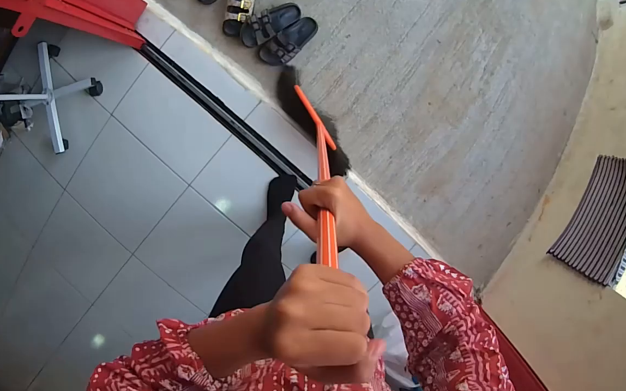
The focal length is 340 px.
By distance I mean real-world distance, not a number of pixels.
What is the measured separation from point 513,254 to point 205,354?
1.541m

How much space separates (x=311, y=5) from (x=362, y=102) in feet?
1.358

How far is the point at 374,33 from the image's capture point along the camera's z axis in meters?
1.160

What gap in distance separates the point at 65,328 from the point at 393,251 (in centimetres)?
178.5

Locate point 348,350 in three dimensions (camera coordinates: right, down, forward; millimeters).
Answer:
(23, 86, 174)

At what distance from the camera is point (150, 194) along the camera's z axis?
112.0 cm

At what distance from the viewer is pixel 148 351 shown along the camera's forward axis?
0.289 meters

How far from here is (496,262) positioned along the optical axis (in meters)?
1.408

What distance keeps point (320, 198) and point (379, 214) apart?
85.8 centimetres

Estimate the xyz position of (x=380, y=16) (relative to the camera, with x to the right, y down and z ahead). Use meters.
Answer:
(0.293, -0.673, 1.149)

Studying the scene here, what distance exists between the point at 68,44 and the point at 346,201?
1243 mm

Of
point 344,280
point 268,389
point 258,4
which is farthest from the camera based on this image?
point 258,4

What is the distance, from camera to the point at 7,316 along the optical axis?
1.282 m

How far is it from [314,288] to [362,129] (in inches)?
42.34

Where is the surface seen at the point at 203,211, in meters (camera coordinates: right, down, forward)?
(-0.387, 0.060, 1.147)

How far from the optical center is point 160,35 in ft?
3.194

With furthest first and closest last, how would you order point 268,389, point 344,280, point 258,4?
1. point 258,4
2. point 268,389
3. point 344,280

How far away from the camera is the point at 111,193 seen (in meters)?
1.105

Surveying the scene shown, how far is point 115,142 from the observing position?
1060 mm

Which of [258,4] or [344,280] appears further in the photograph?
[258,4]

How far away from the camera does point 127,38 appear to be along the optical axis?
895mm
